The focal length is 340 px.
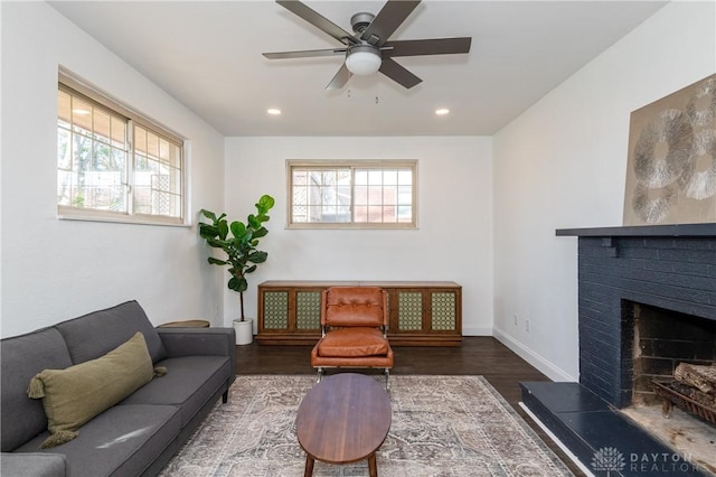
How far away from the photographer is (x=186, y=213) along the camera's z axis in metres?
3.85

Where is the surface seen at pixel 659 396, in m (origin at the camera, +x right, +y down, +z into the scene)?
(1.94, 1.02, 2.15)

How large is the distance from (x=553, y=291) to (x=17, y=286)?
4.06 meters

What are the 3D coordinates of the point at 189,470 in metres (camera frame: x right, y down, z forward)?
(-1.00, 1.37, 1.98)

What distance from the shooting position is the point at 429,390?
3.05m

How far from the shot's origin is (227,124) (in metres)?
4.32

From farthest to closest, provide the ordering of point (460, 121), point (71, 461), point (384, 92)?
point (460, 121) > point (384, 92) > point (71, 461)

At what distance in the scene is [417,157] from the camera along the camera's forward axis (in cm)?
486

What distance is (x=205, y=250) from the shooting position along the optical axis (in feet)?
13.8

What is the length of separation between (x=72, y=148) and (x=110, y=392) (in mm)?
1718

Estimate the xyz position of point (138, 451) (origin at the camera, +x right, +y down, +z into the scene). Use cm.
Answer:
(-99, 96, 151)

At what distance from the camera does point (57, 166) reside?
217 cm

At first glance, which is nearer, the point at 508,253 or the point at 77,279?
the point at 77,279

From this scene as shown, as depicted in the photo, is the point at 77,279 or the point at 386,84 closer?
the point at 77,279

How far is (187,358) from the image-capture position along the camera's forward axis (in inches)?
102

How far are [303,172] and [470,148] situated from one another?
2.46 meters

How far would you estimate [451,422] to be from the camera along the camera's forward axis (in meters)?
2.50

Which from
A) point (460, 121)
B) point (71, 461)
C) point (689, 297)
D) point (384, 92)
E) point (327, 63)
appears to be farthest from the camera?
point (460, 121)

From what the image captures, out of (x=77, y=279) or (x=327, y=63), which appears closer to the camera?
(x=77, y=279)

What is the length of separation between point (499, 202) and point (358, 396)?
3.50m

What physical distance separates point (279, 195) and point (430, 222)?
2224 millimetres

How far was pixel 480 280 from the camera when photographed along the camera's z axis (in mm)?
4828

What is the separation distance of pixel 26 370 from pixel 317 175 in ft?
12.7
